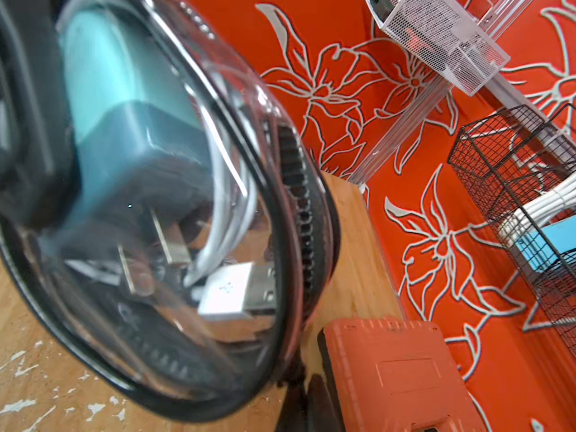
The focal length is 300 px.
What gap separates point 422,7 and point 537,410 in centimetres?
59.6

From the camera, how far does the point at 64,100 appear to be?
72mm

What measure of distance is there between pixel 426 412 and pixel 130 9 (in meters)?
0.53

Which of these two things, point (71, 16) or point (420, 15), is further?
point (420, 15)

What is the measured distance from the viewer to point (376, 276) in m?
0.66

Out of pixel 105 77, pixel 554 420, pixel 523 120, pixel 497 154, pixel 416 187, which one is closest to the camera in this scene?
pixel 105 77

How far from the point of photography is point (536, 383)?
43.7cm

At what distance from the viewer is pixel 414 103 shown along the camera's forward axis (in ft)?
2.48

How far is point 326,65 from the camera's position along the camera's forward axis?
0.68m

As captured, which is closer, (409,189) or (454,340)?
(454,340)

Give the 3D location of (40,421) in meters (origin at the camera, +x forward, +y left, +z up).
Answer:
(0.284, 0.219, -0.172)

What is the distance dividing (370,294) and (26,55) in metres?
0.62

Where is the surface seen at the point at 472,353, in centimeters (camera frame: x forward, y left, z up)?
(52.6, -33.5, -23.1)

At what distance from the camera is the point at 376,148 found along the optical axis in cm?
85.0

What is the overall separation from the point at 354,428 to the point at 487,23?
0.75 meters

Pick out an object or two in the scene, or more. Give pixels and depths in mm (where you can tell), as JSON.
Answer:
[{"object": "teal cube wall plug", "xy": [136, 151]}, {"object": "oval black-rimmed clear-faced pouch", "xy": [173, 256]}, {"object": "orange plastic case", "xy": [394, 391], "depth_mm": 427}, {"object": "coiled white cable", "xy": [231, 211]}]

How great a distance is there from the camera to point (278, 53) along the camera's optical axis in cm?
64.5

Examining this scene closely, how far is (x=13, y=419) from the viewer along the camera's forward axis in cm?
27.7
